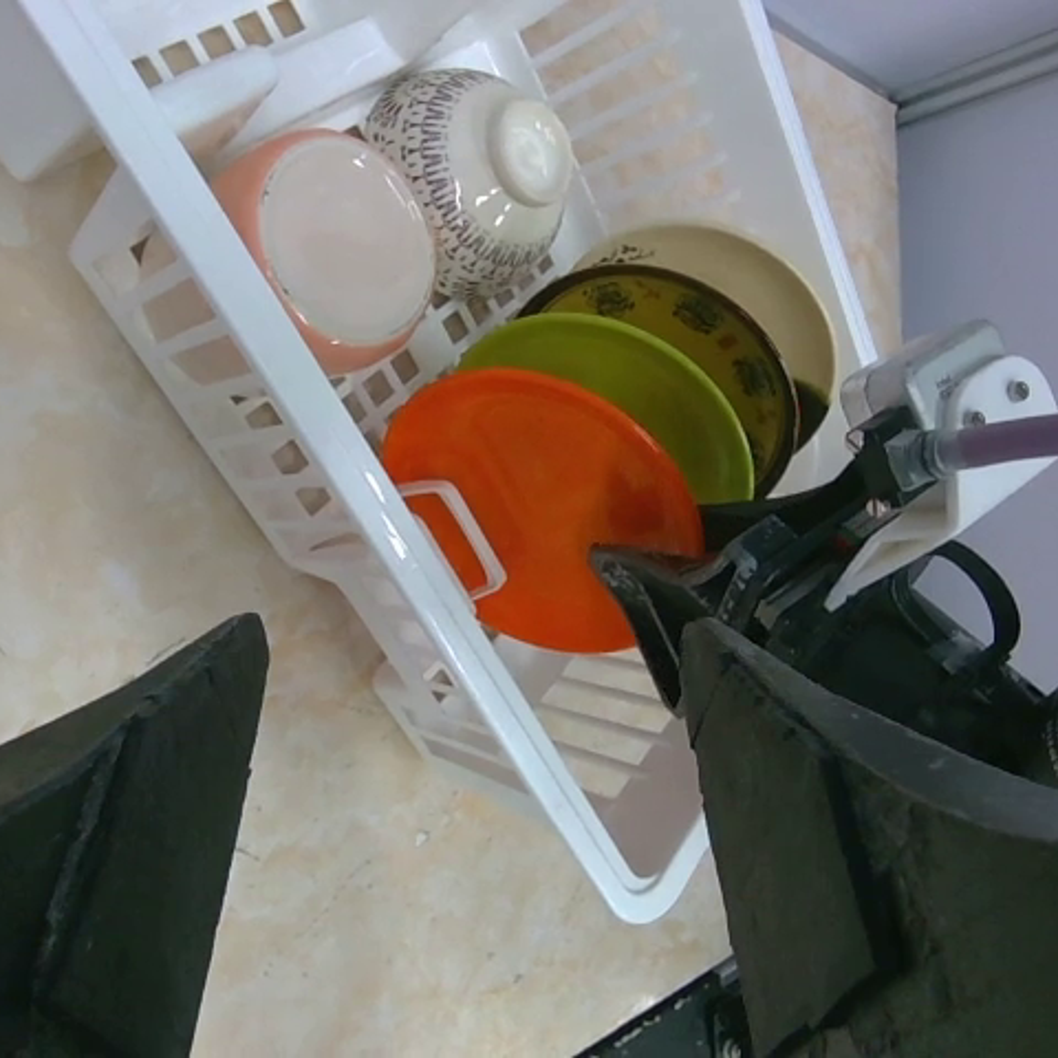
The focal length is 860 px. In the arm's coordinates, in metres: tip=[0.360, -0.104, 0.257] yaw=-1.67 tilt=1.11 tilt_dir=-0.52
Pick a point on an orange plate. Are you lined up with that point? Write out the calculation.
Orange plate: at (558, 474)
Where the gripper would land if it went straight down: (94, 623)
Gap right in the image: about 0.159 m
Gap up in the image: about 0.062 m
Image right, in the arm's axes = (cos(yaw), sin(yaw)) = (cos(-1.67), sin(-1.67)) = (-0.099, -0.995)
Image up, in the arm's axes = (-sin(yaw), cos(yaw)) = (0.995, -0.099)
Move = gap right * image right + gap up * image up = 0.159 * (-0.099, -0.995) + 0.062 * (0.995, -0.099) = (0.046, -0.164) m
New position = tip + move = (0.360, -0.104) + (0.046, -0.164) = (0.406, -0.268) m
Length of the move = sqrt(0.046^2 + (-0.164)^2) = 0.170 m
Lined up (within 0.02 m)? 0.170 >= 0.02, so no
